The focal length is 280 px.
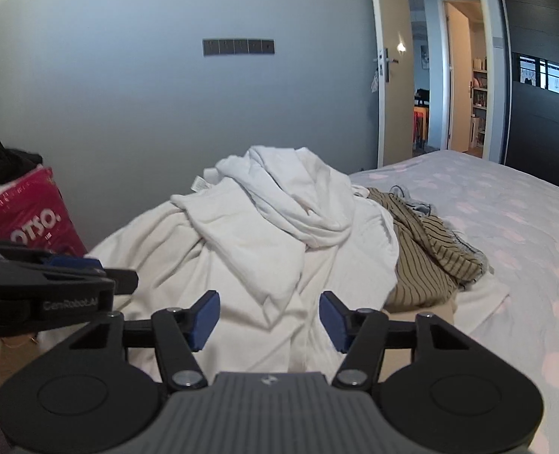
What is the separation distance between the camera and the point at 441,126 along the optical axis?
298.0 cm

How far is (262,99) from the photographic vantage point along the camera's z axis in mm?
1431

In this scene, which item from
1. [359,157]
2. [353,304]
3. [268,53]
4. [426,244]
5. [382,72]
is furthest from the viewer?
[359,157]

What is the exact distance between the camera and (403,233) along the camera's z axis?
0.410 metres

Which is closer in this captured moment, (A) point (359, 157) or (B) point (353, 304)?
(B) point (353, 304)

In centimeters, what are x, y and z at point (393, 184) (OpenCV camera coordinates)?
(36.3, -13.6, 83.9)

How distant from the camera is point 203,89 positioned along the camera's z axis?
124.0 centimetres

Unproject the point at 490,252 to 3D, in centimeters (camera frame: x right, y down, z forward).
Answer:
(45.0, 5.2, 47.7)

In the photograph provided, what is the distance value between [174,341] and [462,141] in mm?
4131

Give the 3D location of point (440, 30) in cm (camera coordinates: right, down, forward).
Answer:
(197.0, -238.1, 237.9)

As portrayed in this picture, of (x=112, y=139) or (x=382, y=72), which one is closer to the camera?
(x=112, y=139)

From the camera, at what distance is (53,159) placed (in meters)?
0.941

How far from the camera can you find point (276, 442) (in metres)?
0.038

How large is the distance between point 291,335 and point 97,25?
1412 mm

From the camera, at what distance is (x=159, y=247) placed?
0.248 metres

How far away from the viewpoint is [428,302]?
295 mm

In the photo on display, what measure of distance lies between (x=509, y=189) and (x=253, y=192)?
102.7 centimetres

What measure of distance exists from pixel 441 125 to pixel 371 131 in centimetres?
180.1

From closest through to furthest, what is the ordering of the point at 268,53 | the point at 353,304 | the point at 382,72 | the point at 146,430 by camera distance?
the point at 146,430 → the point at 353,304 → the point at 268,53 → the point at 382,72

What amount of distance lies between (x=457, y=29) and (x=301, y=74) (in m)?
2.911

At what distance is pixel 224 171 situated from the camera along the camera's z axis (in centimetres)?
35.8

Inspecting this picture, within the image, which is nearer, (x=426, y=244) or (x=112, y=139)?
(x=426, y=244)

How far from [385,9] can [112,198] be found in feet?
7.032
